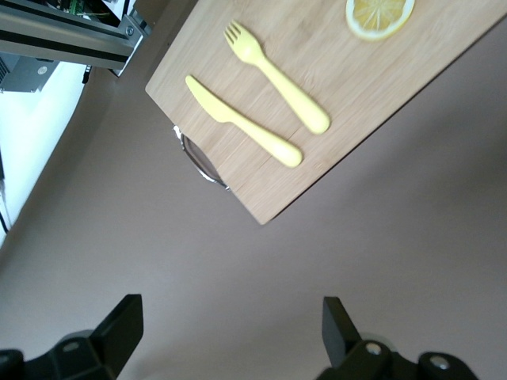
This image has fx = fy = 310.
Q1. What is the remaining forward travel for the fingers to reach the wooden board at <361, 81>? (in mm) Number only.
A1. 153

Q2. Operator check: the wooden board left or right of TCP?
A2. right

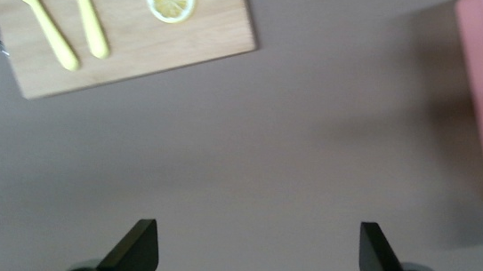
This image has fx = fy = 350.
Q3. What is the remaining forward travel for the fingers to reach the wooden board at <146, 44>? (in mm) Number only.
A3. 289

Q4. Operator check: the wooden board left or right of TCP?
A4. left

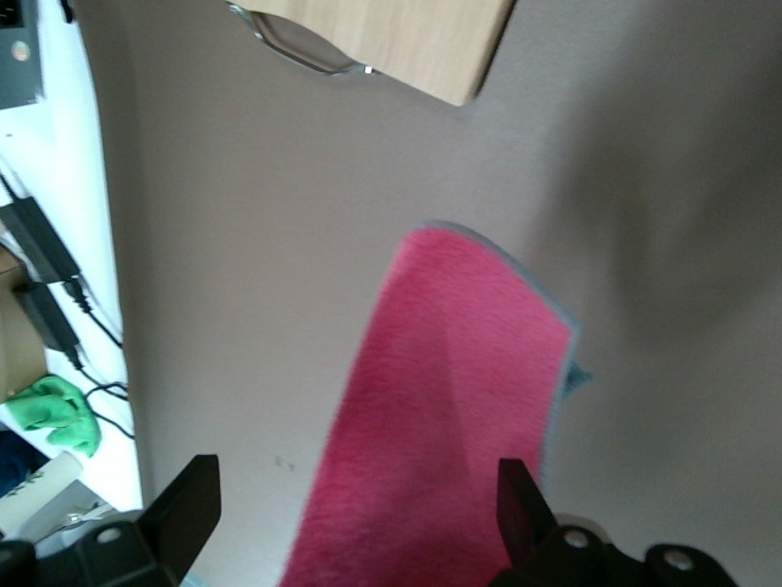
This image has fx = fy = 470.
Q5. What is the remaining forward travel for the fingers to reach the cloth at <457, 384>? (in mm) Number only.
A5. 19

Q6. Operator check: the cloth at <457, 384> left or right of TCP?
A6. right

